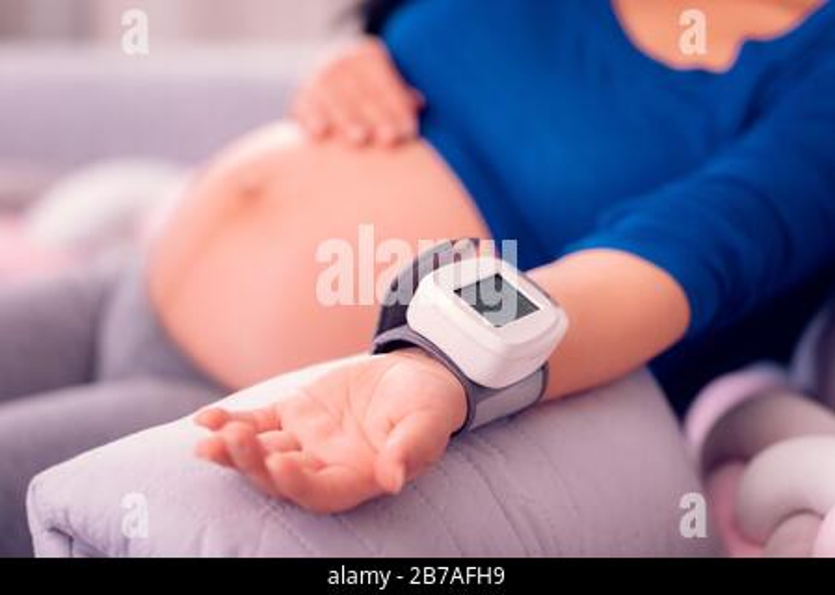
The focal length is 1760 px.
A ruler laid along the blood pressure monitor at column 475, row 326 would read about 0.080 metres.
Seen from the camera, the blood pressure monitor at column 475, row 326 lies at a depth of 0.758 metres.
